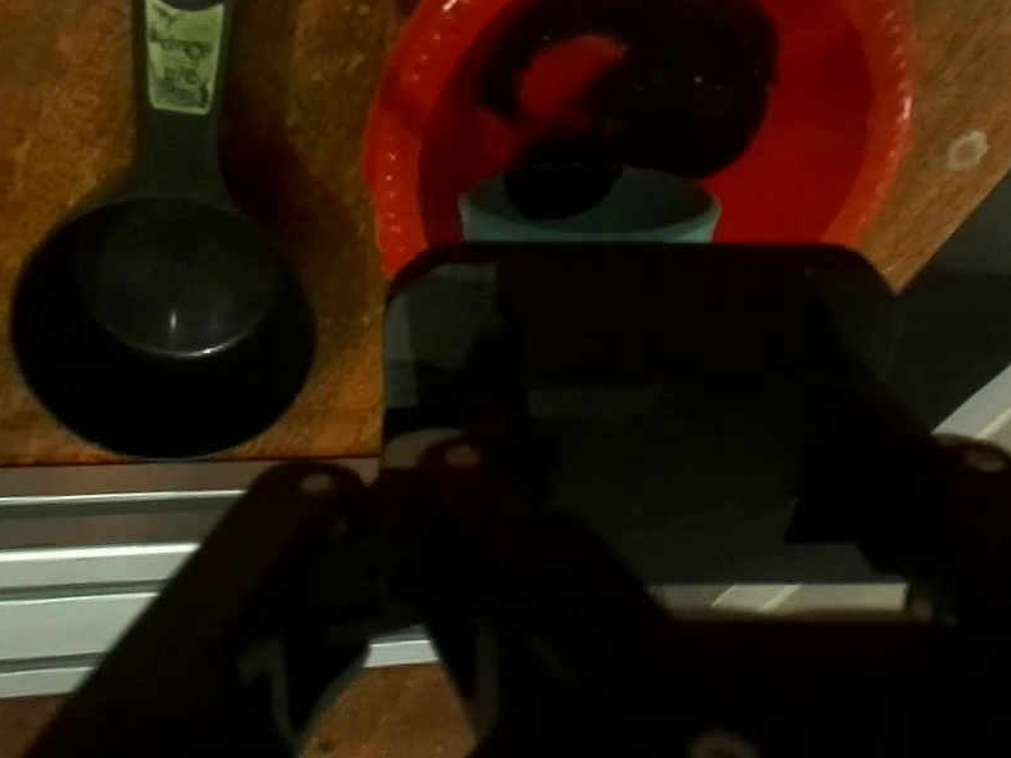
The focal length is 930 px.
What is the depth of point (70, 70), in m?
0.245
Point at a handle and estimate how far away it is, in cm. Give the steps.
Pixel: (180, 3)
Edges: (133, 26), (232, 26)
Size in the image = 232 - 133 = 99 px
Actual size ≈ 2.1 cm
Distance from the camera = focal length * actual size / size in the image = 930 * 2.1 / 99 = 19.7 cm
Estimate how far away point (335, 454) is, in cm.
34.8
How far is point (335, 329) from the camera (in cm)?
31.2
